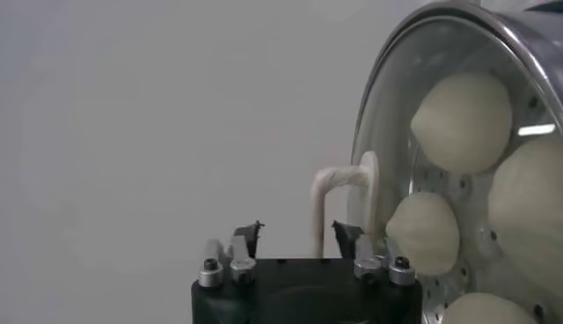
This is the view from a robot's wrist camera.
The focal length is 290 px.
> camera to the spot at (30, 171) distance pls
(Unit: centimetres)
48.5
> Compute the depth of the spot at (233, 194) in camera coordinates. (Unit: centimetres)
51.3
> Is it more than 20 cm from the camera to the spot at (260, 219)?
Yes
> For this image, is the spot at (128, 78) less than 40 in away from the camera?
Yes
